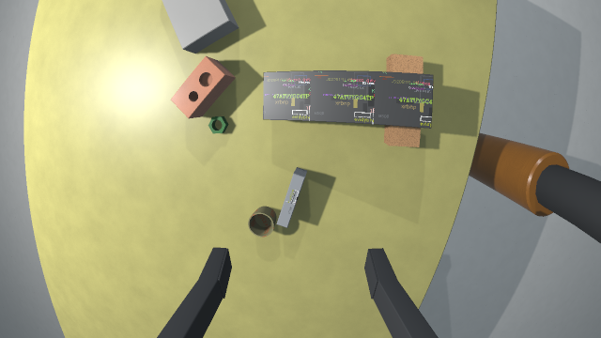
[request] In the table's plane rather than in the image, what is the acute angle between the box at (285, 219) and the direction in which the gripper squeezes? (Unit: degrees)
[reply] approximately 72°
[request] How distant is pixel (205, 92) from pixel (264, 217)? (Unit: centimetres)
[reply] approximately 16.2 centimetres
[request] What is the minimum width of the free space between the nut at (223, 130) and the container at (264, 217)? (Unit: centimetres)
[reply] approximately 9.8 centimetres
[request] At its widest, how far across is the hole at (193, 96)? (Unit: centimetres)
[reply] approximately 1.2 centimetres
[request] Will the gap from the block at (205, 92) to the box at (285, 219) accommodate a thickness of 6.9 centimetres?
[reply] yes
